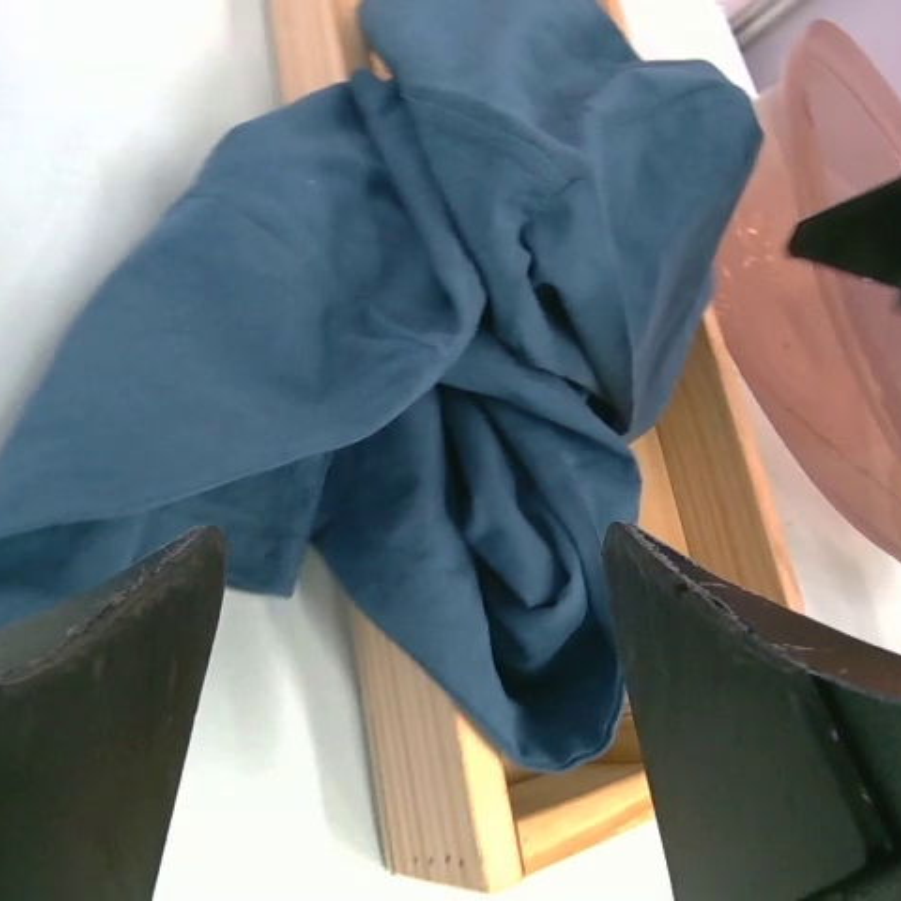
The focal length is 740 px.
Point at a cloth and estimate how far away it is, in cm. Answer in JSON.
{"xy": [391, 346], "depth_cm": 20.8}
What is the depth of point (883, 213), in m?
0.266
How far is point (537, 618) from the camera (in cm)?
24.2
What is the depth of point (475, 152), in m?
0.225
